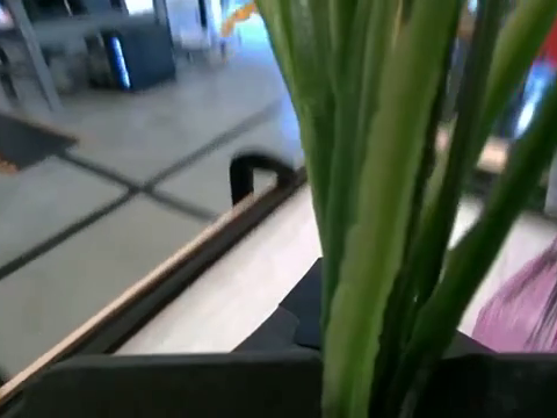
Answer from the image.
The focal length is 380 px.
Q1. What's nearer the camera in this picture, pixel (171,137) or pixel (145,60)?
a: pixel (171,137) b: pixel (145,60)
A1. a: pixel (171,137)

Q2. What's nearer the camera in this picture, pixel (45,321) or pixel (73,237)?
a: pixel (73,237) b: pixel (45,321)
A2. b: pixel (45,321)

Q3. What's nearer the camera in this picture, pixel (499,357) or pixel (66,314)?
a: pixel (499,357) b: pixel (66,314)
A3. a: pixel (499,357)

